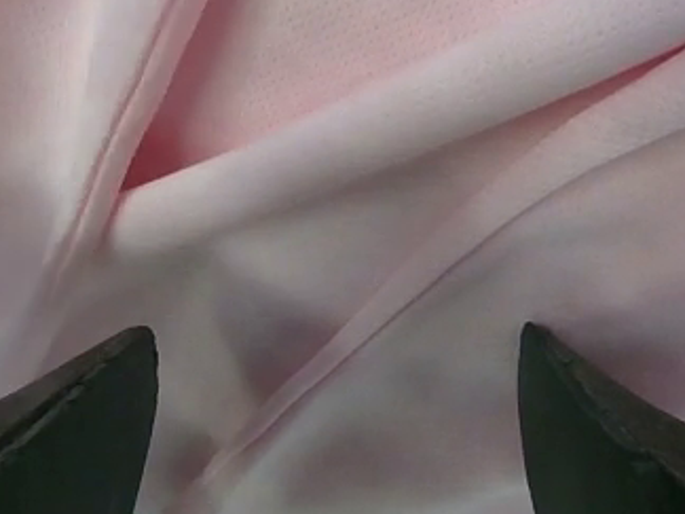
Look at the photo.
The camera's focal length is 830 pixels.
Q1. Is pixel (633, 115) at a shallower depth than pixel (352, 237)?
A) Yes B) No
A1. A)

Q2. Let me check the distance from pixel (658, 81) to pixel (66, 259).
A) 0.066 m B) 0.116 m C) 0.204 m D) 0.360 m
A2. B)

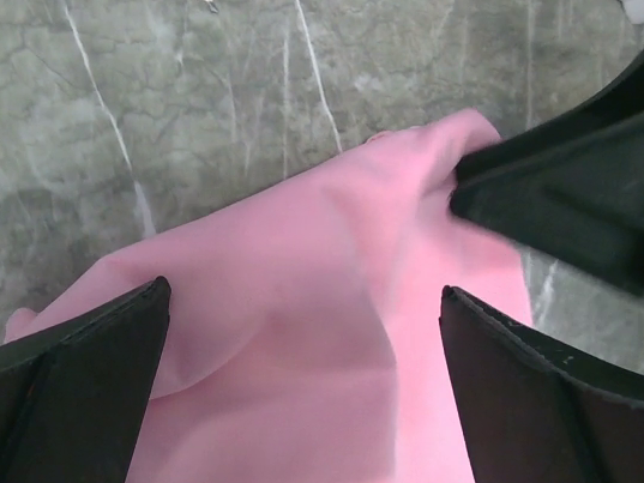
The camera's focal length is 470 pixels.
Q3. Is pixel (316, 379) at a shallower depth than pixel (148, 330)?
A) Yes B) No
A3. B)

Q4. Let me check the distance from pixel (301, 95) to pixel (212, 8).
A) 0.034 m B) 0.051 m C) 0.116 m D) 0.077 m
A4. B)

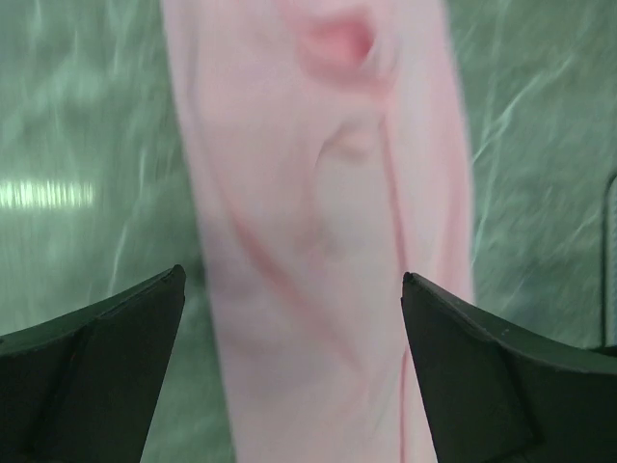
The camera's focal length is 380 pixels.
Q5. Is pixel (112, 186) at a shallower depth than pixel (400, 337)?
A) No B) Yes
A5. B)

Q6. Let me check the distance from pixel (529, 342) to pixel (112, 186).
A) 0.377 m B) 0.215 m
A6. B)

